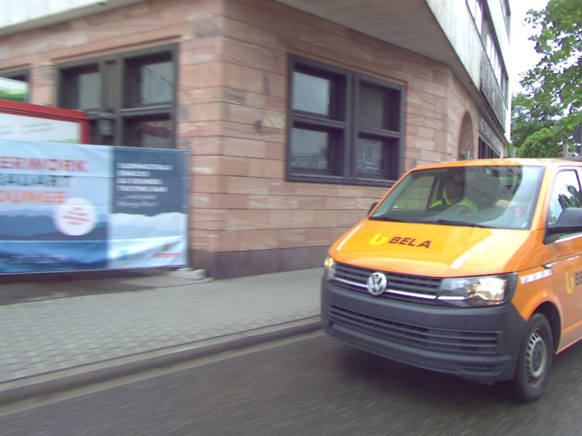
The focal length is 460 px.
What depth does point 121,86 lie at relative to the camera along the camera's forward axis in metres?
8.28

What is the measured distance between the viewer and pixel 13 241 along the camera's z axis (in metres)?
6.39

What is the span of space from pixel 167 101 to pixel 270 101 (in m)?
1.82

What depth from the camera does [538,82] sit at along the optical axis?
21.2m

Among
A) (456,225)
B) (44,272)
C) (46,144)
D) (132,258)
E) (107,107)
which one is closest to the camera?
(456,225)

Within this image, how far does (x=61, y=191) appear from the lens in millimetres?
6646

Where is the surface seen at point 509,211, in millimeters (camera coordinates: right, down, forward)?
(1855, -56, 3952)

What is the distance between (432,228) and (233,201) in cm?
403

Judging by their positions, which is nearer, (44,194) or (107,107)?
(44,194)

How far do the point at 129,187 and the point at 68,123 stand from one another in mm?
1970

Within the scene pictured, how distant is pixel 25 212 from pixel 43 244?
0.51m

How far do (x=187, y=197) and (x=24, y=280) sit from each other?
2604mm

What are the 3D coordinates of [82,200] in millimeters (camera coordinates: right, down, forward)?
(-3065, -253, 6777)

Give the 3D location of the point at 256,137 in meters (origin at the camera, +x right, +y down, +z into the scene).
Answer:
(-0.57, -1.29, 7.62)

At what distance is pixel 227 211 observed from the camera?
738 centimetres

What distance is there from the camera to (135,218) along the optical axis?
279 inches

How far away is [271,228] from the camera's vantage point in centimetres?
798

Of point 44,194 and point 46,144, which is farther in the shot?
point 46,144

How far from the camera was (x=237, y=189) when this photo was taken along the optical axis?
24.5ft

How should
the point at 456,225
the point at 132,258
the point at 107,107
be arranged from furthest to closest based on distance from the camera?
1. the point at 107,107
2. the point at 132,258
3. the point at 456,225

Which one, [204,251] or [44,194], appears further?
[204,251]

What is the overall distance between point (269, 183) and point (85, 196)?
2880 millimetres

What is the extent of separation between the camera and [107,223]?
272 inches
